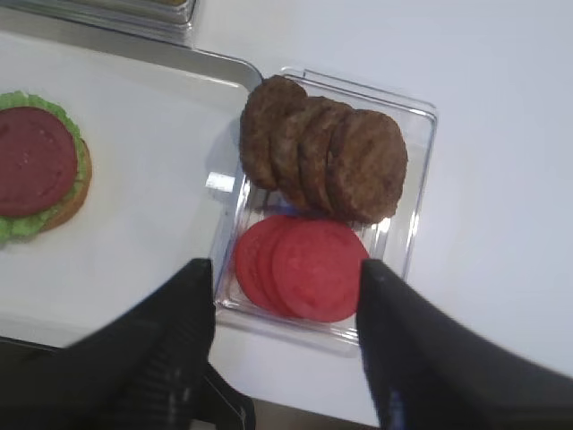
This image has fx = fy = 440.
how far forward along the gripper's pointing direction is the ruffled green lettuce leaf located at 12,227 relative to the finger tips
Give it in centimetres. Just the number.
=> 18.9
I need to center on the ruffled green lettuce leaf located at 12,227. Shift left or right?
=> left
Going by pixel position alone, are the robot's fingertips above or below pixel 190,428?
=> above
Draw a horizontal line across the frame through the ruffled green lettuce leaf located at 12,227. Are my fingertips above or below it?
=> below
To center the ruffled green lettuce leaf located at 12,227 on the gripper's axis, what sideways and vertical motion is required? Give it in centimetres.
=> 20.0 left; 6.9 down
